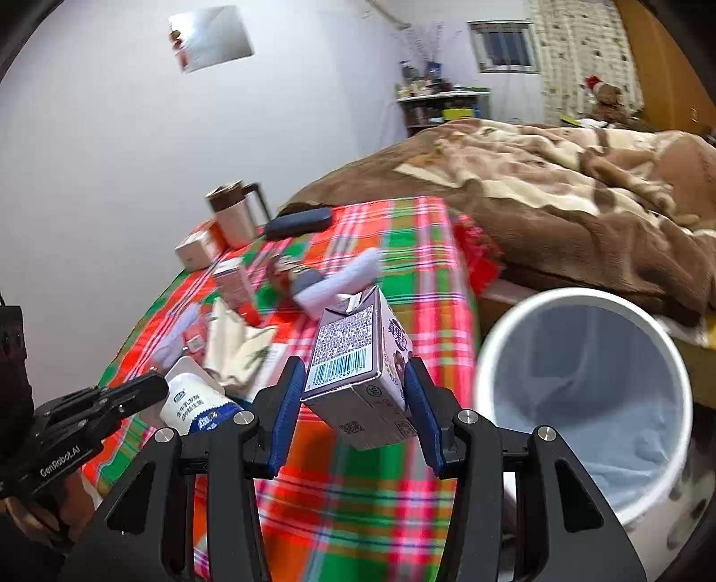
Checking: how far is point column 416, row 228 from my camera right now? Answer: The depth is 42.1 cm.
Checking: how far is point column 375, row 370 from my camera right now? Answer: The depth is 9.8 cm.
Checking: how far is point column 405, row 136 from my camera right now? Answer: The depth is 207.1 cm.
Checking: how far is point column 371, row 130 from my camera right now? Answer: The depth is 176.0 cm.
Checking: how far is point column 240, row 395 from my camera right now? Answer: The depth is 23.7 cm.
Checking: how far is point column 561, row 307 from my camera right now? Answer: The depth is 23.2 cm.
